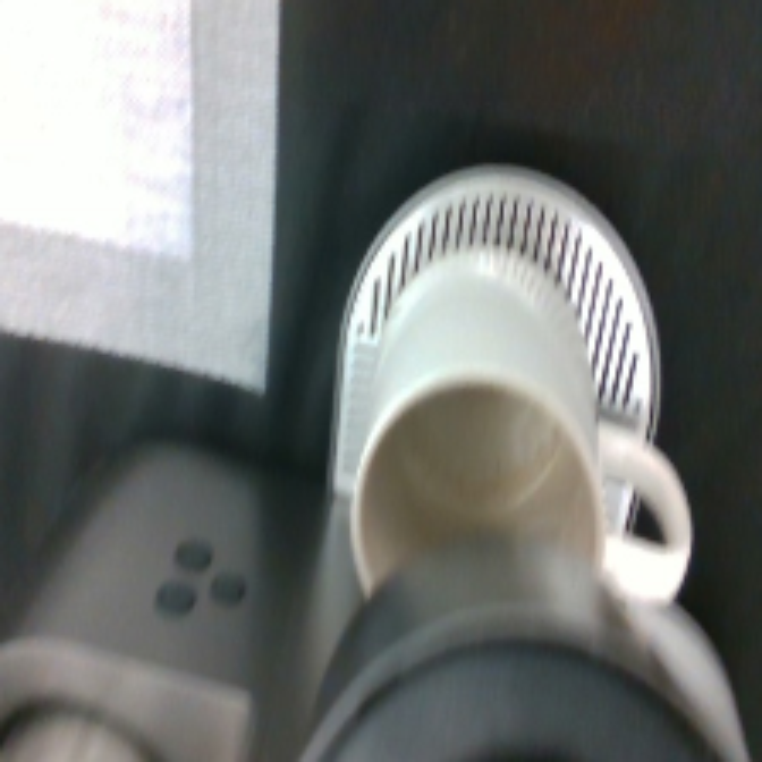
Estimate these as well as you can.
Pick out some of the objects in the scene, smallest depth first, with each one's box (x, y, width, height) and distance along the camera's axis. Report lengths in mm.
- white mug: [350, 252, 341, 350], 398 mm
- white cloth: [0, 0, 279, 391], 405 mm

